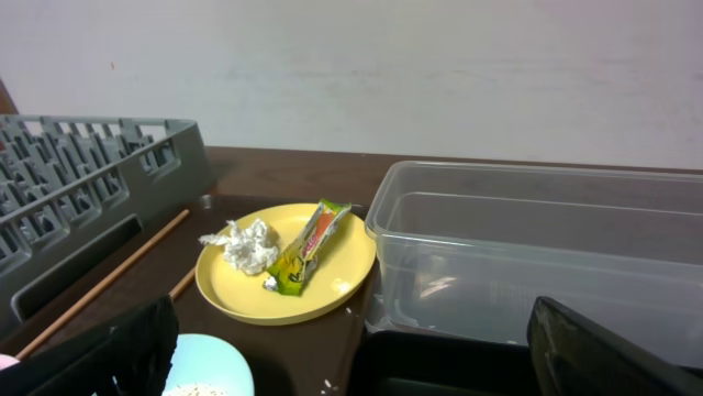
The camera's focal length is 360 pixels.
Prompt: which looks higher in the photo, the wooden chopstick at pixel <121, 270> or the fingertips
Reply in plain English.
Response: The wooden chopstick at pixel <121, 270> is higher in the photo.

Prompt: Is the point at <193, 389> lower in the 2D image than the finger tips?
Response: Yes.

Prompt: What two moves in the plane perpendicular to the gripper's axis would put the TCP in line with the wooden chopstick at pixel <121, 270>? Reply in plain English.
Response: To line the gripper up with the wooden chopstick at pixel <121, 270> in its own frame, it should move 25.2 cm to the left and 16.4 cm down.

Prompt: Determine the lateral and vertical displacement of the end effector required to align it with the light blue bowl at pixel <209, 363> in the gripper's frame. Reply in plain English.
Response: To center the light blue bowl at pixel <209, 363> on the tool axis, the gripper moves 9.6 cm to the left and 13.3 cm down.

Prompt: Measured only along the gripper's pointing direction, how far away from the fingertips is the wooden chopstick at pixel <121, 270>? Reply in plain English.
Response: Depth-wise, along the approach, the wooden chopstick at pixel <121, 270> lies in front of the fingers by 24.7 cm.

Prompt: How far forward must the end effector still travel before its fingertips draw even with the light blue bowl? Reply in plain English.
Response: Projected onto the approach axis, the distance from the fingertips to the light blue bowl comes to 10.0 cm.

